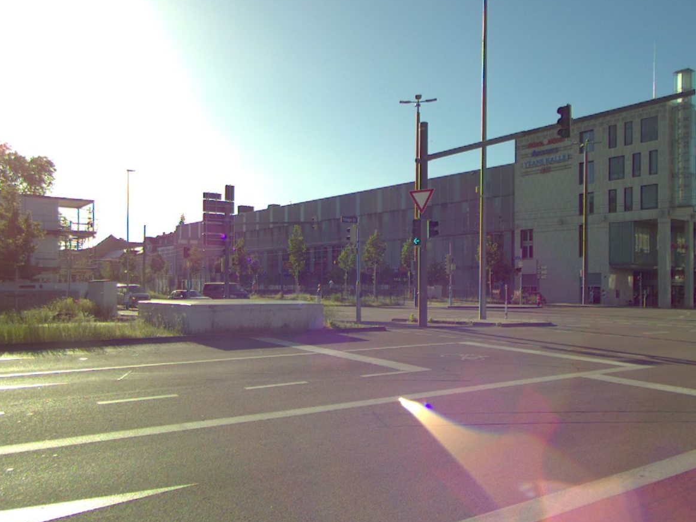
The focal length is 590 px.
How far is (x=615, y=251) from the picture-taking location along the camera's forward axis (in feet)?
231

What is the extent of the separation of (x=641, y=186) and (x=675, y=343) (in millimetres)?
60354

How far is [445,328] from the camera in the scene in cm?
1638

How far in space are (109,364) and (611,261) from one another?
70.8 metres

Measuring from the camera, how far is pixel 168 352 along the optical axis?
10.2 meters

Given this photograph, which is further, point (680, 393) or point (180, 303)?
point (180, 303)

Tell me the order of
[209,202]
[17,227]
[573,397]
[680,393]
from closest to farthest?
[573,397]
[680,393]
[17,227]
[209,202]

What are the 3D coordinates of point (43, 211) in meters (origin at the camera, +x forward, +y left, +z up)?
(45.08, 24.46, 3.83)

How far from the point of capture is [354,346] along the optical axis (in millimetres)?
11788

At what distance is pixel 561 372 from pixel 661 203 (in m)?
65.4

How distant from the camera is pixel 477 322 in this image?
63.3 ft

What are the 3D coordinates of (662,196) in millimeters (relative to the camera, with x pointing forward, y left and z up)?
(67404, -32898, 6457)

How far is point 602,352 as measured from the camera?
12175mm

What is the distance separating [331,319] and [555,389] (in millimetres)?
8605

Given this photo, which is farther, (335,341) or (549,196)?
(549,196)

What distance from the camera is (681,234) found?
70536mm

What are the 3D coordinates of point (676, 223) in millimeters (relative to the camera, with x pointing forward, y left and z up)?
(76404, -38958, 4223)

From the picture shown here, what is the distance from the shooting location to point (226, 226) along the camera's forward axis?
114 ft

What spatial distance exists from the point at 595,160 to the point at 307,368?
232ft

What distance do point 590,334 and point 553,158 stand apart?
63.9 metres

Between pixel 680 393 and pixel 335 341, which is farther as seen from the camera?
pixel 335 341

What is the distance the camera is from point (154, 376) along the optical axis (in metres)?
7.79

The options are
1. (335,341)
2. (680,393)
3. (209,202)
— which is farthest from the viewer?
(209,202)
